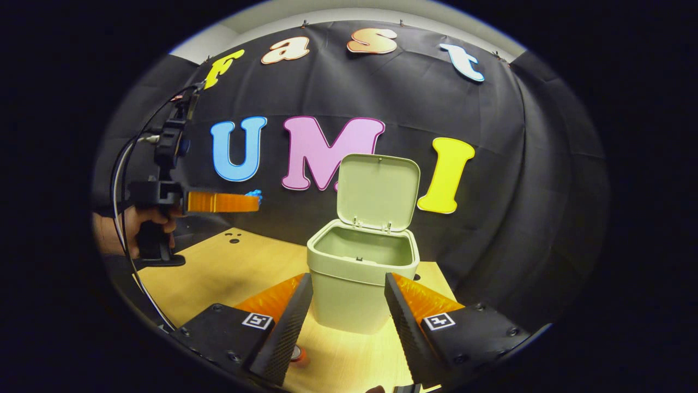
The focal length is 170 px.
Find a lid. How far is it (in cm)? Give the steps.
Pixel: (379, 178)
Edges: (337, 186), (416, 197)
Span in the image = √((416 - 337)² + (197 - 186)²) = 80 px
Actual span ≈ 19.4 cm
Depth = focal length · actual span / span in the image = 170 · 19.4 / 80 = 41.2 cm
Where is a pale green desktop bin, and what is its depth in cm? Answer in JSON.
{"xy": [362, 247], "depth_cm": 47.7}
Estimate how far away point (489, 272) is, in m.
0.54
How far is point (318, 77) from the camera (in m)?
0.48
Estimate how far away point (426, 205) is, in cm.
59.2
